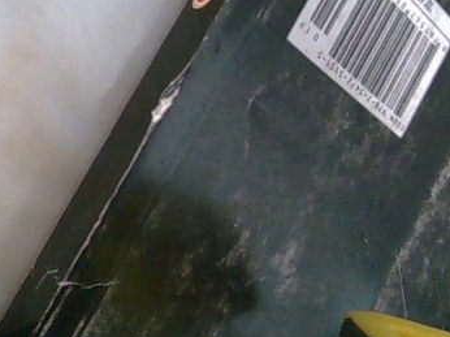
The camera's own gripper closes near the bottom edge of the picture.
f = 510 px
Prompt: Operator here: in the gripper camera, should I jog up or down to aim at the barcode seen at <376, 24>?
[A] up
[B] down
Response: [A] up

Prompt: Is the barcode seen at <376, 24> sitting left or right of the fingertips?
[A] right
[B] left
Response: [A] right

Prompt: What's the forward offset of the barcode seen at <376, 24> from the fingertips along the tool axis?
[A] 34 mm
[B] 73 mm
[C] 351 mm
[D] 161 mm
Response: [A] 34 mm

